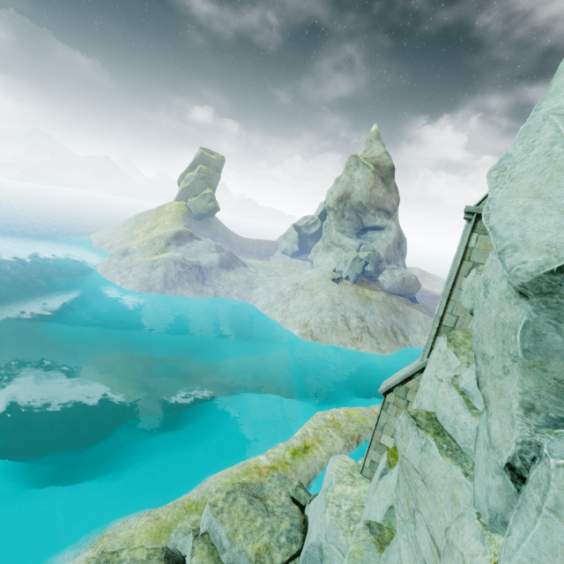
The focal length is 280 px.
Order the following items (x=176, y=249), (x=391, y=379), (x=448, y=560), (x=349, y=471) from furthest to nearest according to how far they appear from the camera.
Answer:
(x=176, y=249) → (x=349, y=471) → (x=391, y=379) → (x=448, y=560)

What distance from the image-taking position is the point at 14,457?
18.8m

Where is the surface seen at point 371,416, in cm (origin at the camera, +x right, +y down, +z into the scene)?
(711, 1069, 2242)

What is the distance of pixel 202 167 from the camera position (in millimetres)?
67750

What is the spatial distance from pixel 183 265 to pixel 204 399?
22542 mm

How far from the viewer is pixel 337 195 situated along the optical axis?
51.9 m

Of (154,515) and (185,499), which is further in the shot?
(185,499)

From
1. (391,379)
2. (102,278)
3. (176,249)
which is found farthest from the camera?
(176,249)

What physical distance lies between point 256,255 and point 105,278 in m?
35.1

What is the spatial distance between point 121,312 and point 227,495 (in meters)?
33.2

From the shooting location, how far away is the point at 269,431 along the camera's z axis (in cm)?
2052

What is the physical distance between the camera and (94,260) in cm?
5669

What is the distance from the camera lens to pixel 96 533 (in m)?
12.2

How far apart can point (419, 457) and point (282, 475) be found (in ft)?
35.8

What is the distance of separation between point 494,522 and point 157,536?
15306 millimetres

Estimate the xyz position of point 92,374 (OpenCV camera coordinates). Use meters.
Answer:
(-20.55, 10.06, 30.52)

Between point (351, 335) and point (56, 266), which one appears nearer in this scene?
point (351, 335)

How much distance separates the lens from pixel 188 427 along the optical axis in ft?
69.3

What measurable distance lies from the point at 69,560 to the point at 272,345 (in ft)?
84.2

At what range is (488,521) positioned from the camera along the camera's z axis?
1819mm

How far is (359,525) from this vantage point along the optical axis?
6.17 metres

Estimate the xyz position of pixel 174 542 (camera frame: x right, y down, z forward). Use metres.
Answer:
(-4.35, 10.50, 11.37)

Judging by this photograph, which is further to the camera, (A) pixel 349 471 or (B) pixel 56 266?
(B) pixel 56 266
